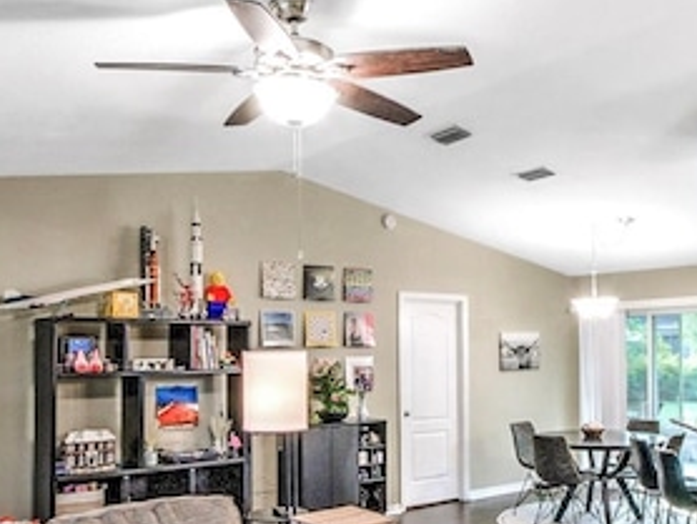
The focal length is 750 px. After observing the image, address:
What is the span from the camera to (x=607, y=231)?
671cm

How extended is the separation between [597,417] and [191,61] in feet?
20.9

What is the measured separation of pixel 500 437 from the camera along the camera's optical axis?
25.1ft

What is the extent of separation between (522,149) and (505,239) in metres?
2.50

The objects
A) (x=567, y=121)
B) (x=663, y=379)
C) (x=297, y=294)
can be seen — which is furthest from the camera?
(x=663, y=379)

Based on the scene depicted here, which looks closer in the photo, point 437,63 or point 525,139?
point 437,63

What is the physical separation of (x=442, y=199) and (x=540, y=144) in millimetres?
1636

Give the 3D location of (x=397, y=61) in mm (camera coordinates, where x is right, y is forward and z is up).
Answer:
(182, 2635, 671)

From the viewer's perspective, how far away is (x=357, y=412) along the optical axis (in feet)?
21.0

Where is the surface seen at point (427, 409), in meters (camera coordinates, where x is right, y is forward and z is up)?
(0.79, 7.18, -1.45)

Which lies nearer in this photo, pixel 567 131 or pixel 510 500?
pixel 567 131

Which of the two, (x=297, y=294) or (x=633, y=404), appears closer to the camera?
(x=297, y=294)

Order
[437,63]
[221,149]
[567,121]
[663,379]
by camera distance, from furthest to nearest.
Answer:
[663,379], [221,149], [567,121], [437,63]

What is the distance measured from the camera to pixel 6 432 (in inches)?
199

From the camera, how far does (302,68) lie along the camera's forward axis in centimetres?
263

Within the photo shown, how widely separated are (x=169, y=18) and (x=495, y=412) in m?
5.70

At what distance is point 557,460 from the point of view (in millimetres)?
5848

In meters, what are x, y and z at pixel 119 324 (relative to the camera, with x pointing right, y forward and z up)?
(-1.53, 5.35, -0.45)

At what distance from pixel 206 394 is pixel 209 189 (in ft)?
5.16

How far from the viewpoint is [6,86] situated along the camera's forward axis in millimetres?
3513

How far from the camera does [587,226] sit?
6.64 metres

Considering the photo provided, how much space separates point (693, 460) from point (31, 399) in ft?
21.2

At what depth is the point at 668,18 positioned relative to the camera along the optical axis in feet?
10.2
